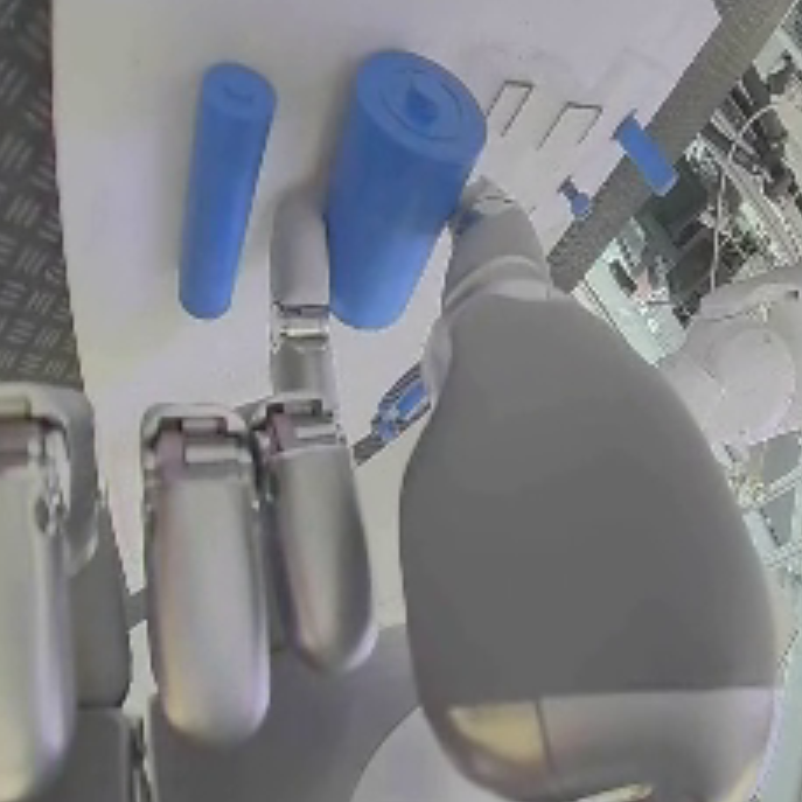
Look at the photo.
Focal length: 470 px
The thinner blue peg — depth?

8.3 centimeters

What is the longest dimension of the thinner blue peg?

4.7 centimeters

